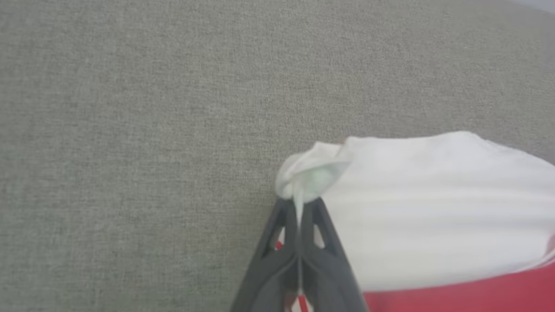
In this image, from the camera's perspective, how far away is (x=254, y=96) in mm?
227

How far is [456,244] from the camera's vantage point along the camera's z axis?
7.59 inches

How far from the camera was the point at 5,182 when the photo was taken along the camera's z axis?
17.7cm

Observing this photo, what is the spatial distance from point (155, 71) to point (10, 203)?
10.3 centimetres

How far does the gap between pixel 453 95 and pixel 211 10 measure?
0.196 metres

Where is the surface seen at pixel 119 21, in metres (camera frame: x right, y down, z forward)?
(-0.101, -0.087, 0.237)

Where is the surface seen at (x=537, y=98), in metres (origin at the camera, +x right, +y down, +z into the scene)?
(0.236, -0.054, 0.289)

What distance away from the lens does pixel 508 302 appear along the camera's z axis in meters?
0.193

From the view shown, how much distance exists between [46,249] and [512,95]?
1.141 ft

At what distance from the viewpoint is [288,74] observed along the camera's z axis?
24.2 cm

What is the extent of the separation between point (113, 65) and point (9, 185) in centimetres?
8.7

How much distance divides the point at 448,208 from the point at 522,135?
129 millimetres

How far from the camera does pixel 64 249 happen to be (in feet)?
0.549

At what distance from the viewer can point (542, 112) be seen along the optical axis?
11.05 inches

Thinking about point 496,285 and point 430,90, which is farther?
point 430,90

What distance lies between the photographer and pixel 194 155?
20.0 centimetres

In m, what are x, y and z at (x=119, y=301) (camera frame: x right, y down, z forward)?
(-0.072, 0.067, 0.161)

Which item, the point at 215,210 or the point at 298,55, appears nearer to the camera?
the point at 215,210

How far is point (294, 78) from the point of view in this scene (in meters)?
0.241

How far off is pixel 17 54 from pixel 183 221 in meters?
0.139

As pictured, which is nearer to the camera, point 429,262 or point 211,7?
point 429,262
